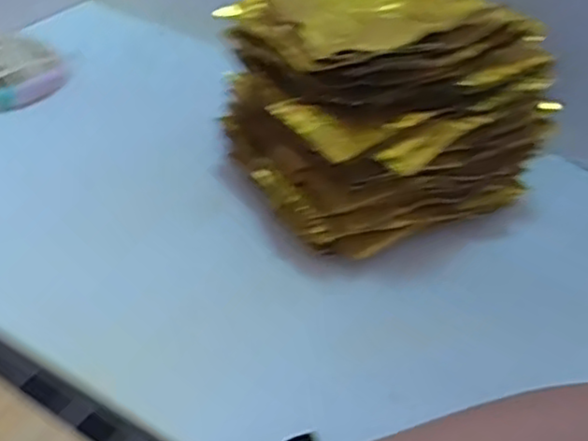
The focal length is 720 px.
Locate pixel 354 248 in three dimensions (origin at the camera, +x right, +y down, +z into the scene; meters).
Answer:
(0.037, 0.017, 0.455)

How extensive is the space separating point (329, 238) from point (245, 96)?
0.380 ft

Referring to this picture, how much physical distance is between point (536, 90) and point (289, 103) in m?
0.151

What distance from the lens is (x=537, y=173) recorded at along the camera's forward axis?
572mm

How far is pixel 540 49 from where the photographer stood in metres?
0.475

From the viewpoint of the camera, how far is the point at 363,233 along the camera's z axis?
44.6 centimetres

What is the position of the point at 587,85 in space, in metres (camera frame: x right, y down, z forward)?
(0.177, -0.082, 0.460)

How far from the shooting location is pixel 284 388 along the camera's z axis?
612 millimetres

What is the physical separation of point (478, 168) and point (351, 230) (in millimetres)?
97

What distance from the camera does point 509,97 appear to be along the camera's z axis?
453mm

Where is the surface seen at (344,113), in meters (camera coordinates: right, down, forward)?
(0.029, -0.062, 0.427)

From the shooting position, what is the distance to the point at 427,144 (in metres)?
0.421

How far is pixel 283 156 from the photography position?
473 mm

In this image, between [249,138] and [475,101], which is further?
[249,138]

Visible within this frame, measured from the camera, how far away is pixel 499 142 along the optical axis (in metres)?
0.471

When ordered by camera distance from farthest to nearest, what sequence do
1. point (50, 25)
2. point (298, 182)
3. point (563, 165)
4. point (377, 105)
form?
point (50, 25)
point (563, 165)
point (298, 182)
point (377, 105)

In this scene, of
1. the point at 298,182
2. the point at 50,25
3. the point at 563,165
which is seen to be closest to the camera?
the point at 298,182

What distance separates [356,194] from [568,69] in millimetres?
145

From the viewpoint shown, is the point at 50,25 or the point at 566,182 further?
the point at 50,25

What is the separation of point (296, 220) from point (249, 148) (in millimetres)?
73

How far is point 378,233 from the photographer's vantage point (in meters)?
0.455

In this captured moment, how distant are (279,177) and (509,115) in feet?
0.479

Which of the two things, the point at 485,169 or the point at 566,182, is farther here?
the point at 566,182
